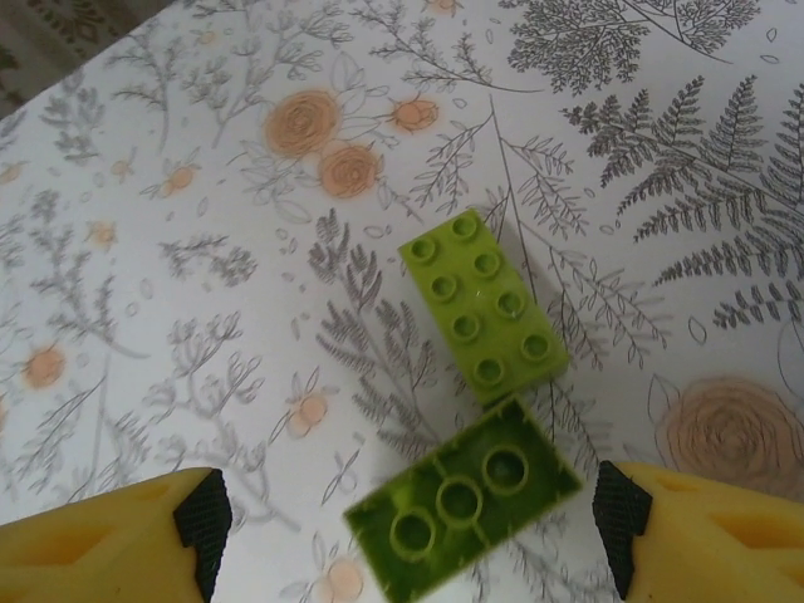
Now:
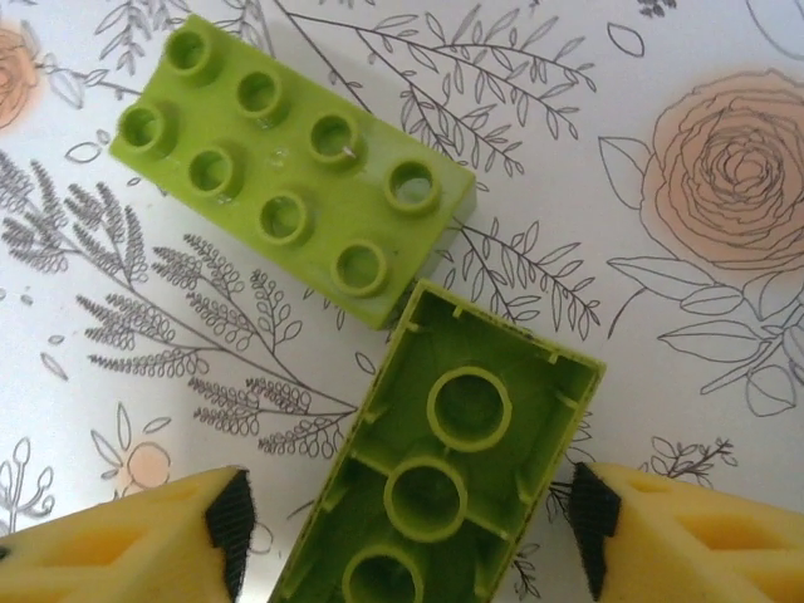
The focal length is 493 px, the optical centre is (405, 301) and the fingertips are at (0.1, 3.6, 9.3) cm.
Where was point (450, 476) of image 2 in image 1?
[477, 498]
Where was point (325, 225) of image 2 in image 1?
[484, 342]
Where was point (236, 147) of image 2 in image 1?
[461, 282]
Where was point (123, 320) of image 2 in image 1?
[344, 326]
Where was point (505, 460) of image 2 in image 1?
[508, 513]
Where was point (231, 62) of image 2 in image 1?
[480, 242]
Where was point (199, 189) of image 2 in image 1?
[433, 292]
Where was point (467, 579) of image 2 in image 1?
[456, 556]
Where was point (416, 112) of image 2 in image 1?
[559, 307]
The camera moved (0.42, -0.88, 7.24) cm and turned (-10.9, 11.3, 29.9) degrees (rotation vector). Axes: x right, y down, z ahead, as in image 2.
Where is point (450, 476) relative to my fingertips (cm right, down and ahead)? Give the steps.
Match in image 1: (477, 498)
Lens distortion: small
Corrected for the turn = (477, 498) rotated by (10.9, -11.3, -29.9) degrees = (441, 363)
Disparity in y = 363 - 476 = -113 px
Pixels from centre = 363 - 301 = 62 px
Depth = (focal length · move down - pixels from centre · move ahead) / disparity = (493 · (-0.88) - 62 · 7.24) / (-113) = (-433.84 - 448.88) / (-113) = -882.72 / (-113) = 7.8 cm
Right of the camera = (x - centre x) · depth / focal length = (450 - 405) · 7.8 / 493 = 0.7 cm
Down from the camera = (y - centre y) · depth / focal length = (476 - 301) · 7.8 / 493 = 2.8 cm
From the fingertips = (right, down, depth) - fingertips = (0.7, 2.8, 7.8) - (0.1, 3.6, 9.3) = (0.6, -0.8, -1.5) cm
Between the fingers? maybe
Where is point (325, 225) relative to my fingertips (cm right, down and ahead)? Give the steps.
Match in image 1: (484, 342)
Lens distortion: small
Corrected for the turn = (484, 342) rotated by (10.9, -11.3, -29.9) degrees = (376, 232)
Disparity in x = 376 - 325 = 51 px
Pixels from centre = 376 - 405 = -29 px
Depth = (focal length · move right - pixels from centre · move ahead) / disparity = (493 · 0.42 - (-29) · 7.24) / 51 = (207.06 - (-209.96)) / 51 = 417.02 / 51 = 8.2 cm
Right of the camera = (x - centre x) · depth / focal length = (325 - 405) · 8.2 / 493 = -1.3 cm
Down from the camera = (y - centre y) · depth / focal length = (225 - 301) · 8.2 / 493 = -1.3 cm
From the fingertips = (right, down, depth) - fingertips = (-1.3, -1.3, 8.2) - (0.1, 3.6, 9.3) = (-1.4, -4.9, -1.1) cm
Between the fingers? no
